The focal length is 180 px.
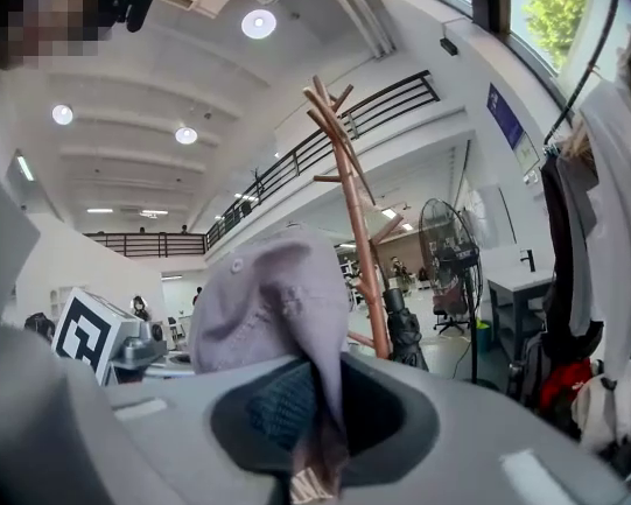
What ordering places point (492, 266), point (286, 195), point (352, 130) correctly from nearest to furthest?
1. point (492, 266)
2. point (352, 130)
3. point (286, 195)

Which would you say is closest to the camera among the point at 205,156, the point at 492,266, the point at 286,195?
the point at 492,266

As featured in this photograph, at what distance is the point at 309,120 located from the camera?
10.313 feet

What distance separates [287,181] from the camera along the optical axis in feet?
11.120

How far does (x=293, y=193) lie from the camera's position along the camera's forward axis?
9.864 feet

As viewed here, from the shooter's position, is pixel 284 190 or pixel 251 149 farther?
pixel 251 149

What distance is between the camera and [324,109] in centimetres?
37.8

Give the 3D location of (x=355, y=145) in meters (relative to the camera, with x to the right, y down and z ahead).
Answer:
(0.525, -1.492, 2.221)

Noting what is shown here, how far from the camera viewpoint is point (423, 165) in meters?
2.577

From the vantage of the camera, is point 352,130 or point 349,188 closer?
point 349,188

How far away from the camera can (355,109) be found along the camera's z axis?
2452mm

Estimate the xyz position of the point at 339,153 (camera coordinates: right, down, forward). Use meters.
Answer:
(0.055, -0.236, 0.390)

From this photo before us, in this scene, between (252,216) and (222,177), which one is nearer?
(252,216)

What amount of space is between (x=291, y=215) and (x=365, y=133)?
1893 millimetres

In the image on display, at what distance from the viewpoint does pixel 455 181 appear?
2.957 meters

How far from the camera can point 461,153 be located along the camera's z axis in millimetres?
1987

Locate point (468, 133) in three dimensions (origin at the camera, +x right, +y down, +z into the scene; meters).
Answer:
(1.727, -1.431, 1.426)

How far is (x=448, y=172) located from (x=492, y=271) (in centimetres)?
249.3

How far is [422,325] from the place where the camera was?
296.9 centimetres

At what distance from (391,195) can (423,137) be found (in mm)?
1930

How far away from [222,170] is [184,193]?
264.0 centimetres

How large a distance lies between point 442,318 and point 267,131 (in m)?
5.686

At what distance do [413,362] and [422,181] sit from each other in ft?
12.489
